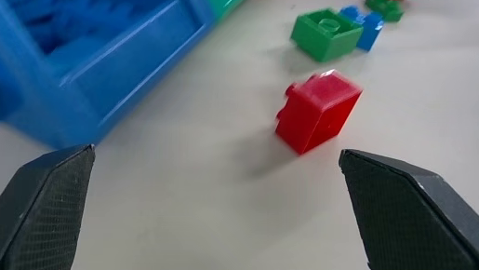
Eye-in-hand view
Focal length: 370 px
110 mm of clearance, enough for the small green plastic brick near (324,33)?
yes
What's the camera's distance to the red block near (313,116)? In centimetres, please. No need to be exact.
~17 cm
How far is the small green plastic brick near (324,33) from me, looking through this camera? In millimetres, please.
~245 mm
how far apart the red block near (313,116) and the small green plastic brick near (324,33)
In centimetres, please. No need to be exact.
~10 cm
